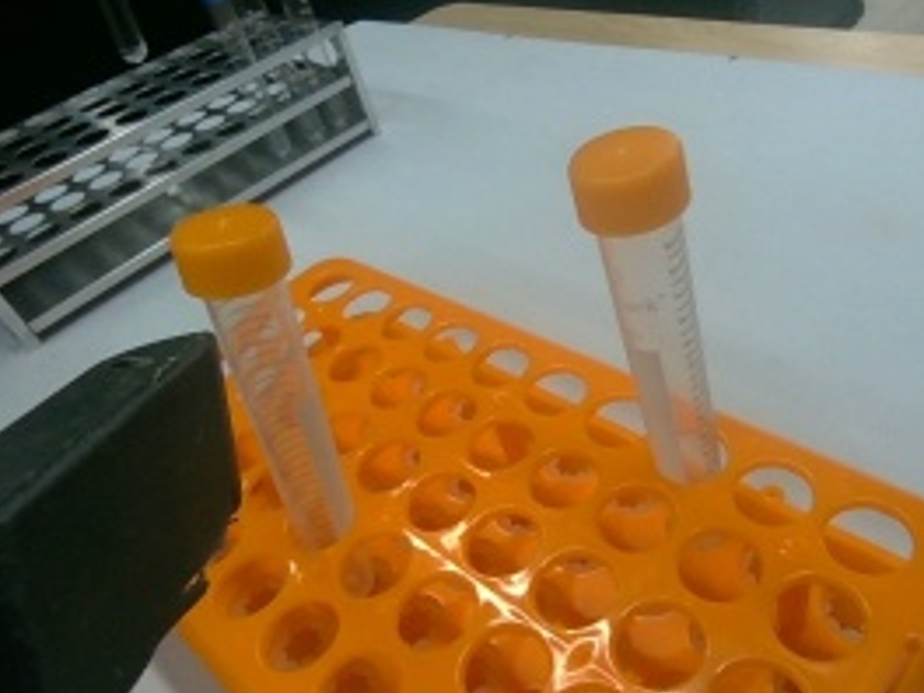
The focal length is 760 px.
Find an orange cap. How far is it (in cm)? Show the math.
Position in the image: (628, 173)
Edges: (576, 194), (685, 167)
Apparent size = sqrt((685 - 576)**2 + (194 - 167)**2) = 112 px
True size ~ 1.9 cm
Depth = focal length * true size / apparent size = 760 * 1.9 / 112 = 12.9 cm
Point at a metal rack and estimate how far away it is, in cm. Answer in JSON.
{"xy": [47, 211], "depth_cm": 39.7}
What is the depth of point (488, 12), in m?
0.723
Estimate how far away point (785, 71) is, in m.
0.444
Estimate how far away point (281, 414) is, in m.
0.164
